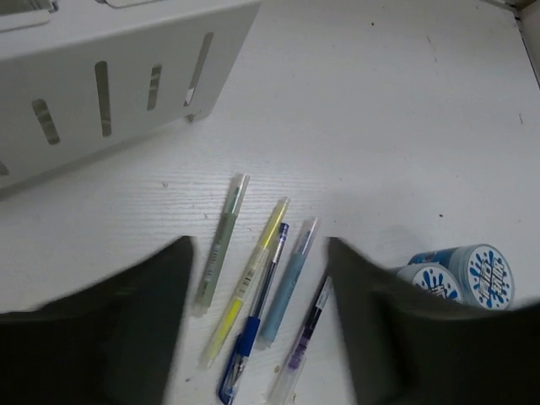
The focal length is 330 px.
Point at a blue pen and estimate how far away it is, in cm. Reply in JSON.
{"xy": [271, 326], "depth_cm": 26.5}
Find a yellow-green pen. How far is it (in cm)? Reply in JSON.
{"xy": [257, 261], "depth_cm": 27.7}
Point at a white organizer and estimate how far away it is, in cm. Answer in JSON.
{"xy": [96, 73], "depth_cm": 15.8}
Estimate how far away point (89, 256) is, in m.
0.227
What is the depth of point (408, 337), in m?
0.061
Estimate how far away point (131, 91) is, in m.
0.189
